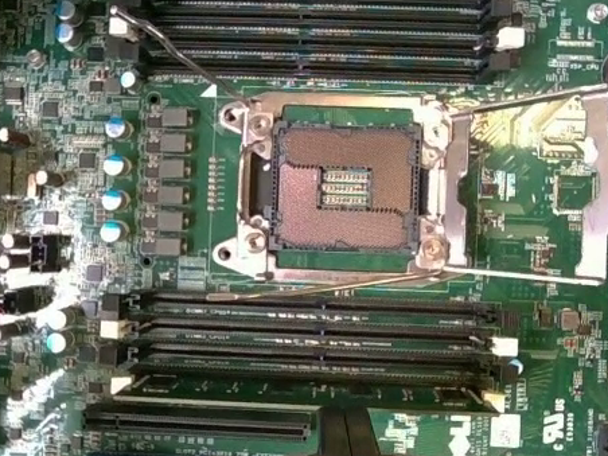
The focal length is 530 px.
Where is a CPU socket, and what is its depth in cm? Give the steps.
Pixel: (342, 183)
Edge pixels: (424, 96), (424, 277)
Span in the image = 277 − 96 = 181 px
Real span ≈ 7.3 cm
Depth = focal length × real span / span in the image = 530 × 7.3 / 181 = 21.4 cm
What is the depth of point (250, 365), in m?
0.216
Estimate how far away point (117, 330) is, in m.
0.197
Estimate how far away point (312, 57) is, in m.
0.215
